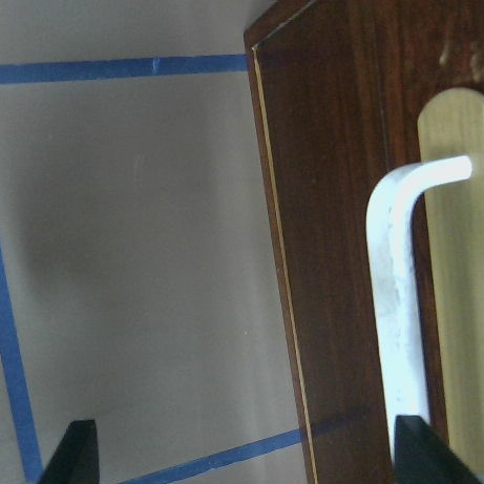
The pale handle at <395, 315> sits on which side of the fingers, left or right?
Right
